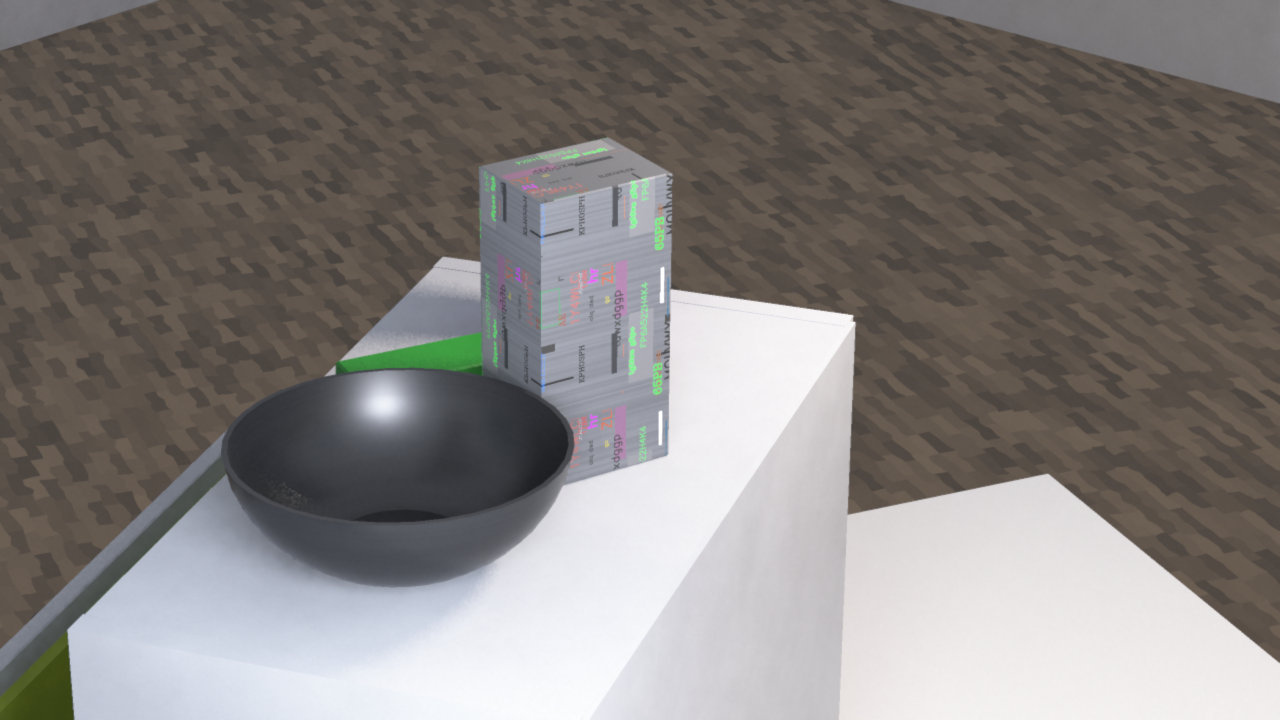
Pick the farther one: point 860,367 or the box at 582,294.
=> Point 860,367 is farther.
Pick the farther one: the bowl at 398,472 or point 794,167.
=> Point 794,167 is farther.
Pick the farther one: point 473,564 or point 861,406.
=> Point 861,406 is farther.
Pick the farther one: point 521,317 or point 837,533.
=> Point 837,533 is farther.
